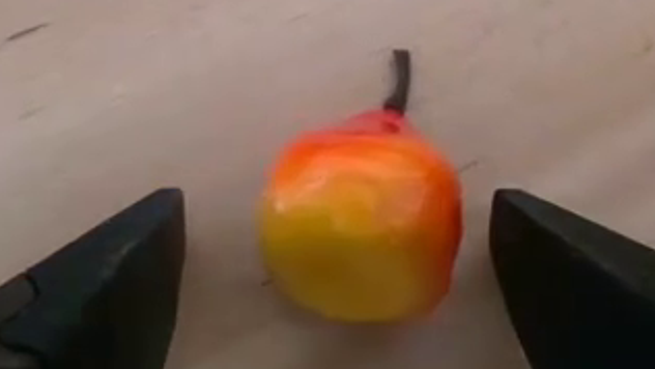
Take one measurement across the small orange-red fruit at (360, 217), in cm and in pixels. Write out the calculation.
True size ≈ 2.9 cm
Edges: (326, 129), (400, 321)
Apparent size = √((400 − 326)² + (321 − 129)²) = 206 px
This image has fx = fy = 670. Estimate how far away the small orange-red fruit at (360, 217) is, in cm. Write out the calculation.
Depth = focal length × true size / apparent size = 670 × 2.9 / 206 = 9.4 cm
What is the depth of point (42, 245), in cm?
11.3
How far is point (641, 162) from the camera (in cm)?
11.7
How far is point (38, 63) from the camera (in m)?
0.12
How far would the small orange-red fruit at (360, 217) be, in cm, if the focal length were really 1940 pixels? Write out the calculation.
Depth = focal length × true size / apparent size = 1940 × 2.9 / 206 = 27.3 cm
